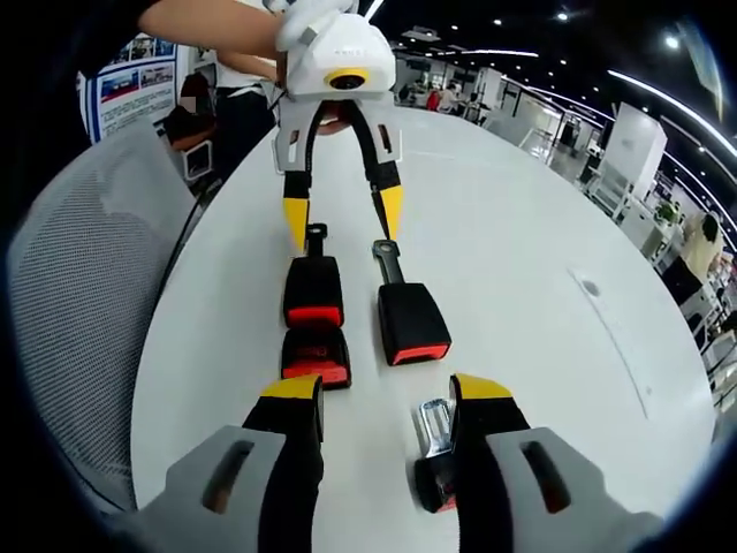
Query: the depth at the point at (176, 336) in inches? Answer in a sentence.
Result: It's roughly 6.8 inches from the lens.
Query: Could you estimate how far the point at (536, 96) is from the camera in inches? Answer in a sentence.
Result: It's 144.3 inches away.
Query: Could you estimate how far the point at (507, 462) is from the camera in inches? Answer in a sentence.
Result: It's about 1.8 inches away.
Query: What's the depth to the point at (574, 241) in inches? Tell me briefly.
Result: Approximately 15.6 inches.
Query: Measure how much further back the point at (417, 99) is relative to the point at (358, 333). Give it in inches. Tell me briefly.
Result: 158.4 inches more distance.
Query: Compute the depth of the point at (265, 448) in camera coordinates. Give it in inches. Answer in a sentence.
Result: It's about 2.1 inches away.
